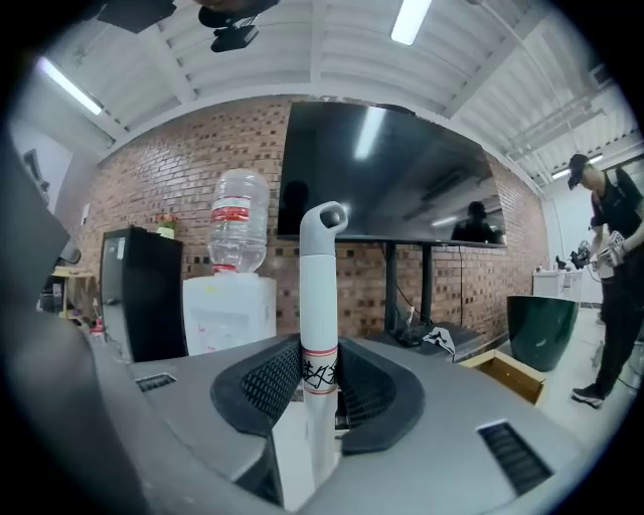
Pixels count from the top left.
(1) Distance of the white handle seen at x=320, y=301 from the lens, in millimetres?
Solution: 89 millimetres.
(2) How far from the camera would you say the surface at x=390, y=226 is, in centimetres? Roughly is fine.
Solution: 53 centimetres.
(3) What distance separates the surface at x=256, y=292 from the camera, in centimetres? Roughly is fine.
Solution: 48 centimetres.
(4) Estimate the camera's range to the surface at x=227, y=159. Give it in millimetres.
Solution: 925 millimetres.
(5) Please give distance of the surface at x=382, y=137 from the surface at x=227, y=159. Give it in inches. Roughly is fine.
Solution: 42 inches.
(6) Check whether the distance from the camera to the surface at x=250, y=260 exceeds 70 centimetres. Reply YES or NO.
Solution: NO.
